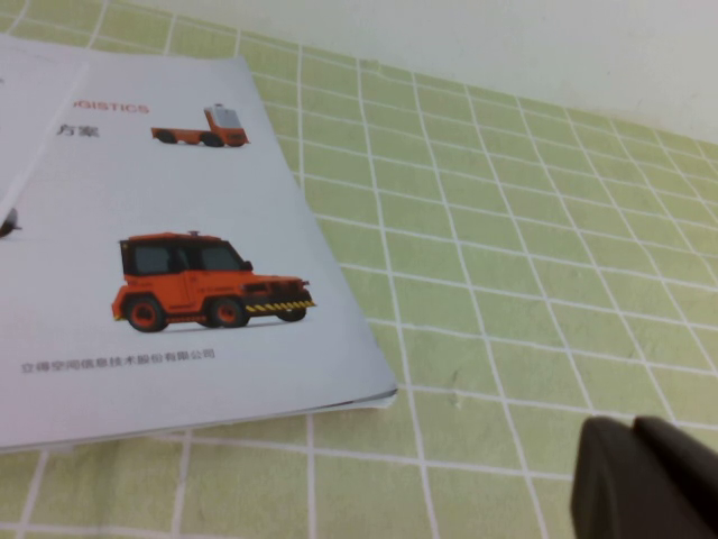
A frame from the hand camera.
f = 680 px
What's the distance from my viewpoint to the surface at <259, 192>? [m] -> I'd estimate 0.367 metres.
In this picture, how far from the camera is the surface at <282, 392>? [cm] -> Depth: 28.0 centimetres.
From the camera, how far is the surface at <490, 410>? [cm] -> 31.6 centimetres.
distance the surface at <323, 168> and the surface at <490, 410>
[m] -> The distance is about 0.176 metres.
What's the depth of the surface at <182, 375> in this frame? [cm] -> Looks like 27.2 centimetres.
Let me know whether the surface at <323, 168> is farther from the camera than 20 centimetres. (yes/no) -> yes
